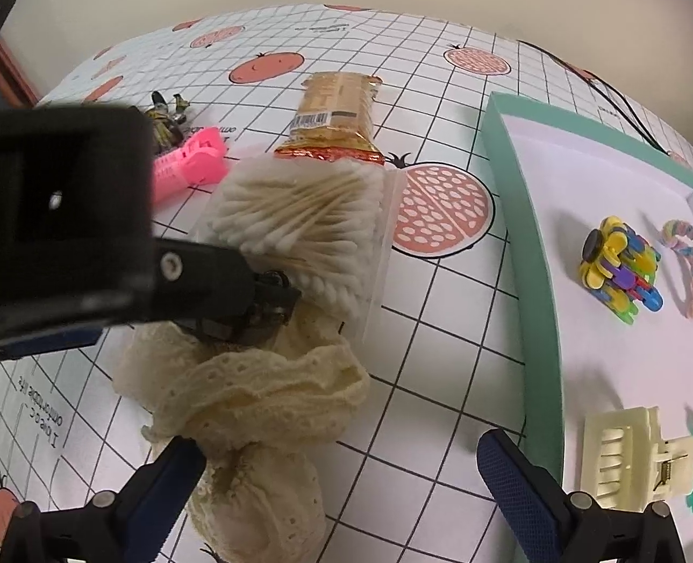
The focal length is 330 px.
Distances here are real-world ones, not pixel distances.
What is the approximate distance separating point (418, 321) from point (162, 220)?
15.3 centimetres

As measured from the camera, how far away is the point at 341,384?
10.0cm

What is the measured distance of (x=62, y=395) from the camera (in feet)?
0.415

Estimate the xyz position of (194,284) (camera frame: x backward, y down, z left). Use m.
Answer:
(-0.064, 0.000, 0.031)

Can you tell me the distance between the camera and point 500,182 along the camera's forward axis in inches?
6.35

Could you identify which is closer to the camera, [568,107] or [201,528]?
[201,528]

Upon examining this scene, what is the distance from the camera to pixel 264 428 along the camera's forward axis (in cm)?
8.6

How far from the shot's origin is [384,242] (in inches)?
5.81

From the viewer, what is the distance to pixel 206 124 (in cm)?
21.5

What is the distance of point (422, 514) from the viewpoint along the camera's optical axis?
0.099m

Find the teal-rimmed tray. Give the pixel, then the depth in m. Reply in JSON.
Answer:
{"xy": [522, 287], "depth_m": 0.133}

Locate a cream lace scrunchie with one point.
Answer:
(253, 400)

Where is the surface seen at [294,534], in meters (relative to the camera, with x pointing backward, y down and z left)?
(-0.078, 0.075, 0.016)

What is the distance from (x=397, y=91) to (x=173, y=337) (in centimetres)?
22.0

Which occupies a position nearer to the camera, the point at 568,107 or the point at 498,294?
the point at 498,294

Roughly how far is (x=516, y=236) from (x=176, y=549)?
211 millimetres

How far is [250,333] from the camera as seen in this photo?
10.6 centimetres

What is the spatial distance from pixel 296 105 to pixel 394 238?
0.447 ft

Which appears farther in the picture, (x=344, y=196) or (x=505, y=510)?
(x=344, y=196)
